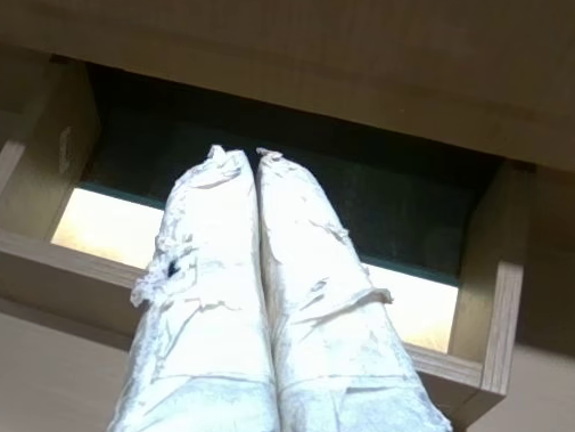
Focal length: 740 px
Given point (10, 78) and the cutout at (50, 269), return the one farther from the camera.
Comparing how far point (10, 78) and the cutout at (50, 269) are from the camera, the farther is point (10, 78).

Estimate the distance between the camera and point (468, 182). I need it in centimeters.
In camera coordinates, point (468, 182) has a depth of 72.4 cm.

What's the range from the camera to point (559, 328)? I need it in centimeters.
Seen from the camera, point (559, 328) lies at a depth of 64.3 cm.

Is point (7, 9) located more distant from the camera compared to point (571, 384)? Return a boolean.
False

How far back from the lens is point (162, 49)? I need it in centimeters.
Point (162, 49) lies at roughly 50.5 cm from the camera.

What's the range from the camera to point (530, 19)? I need it in centimeters.
Measured from the camera, point (530, 19) is 41.3 cm away.

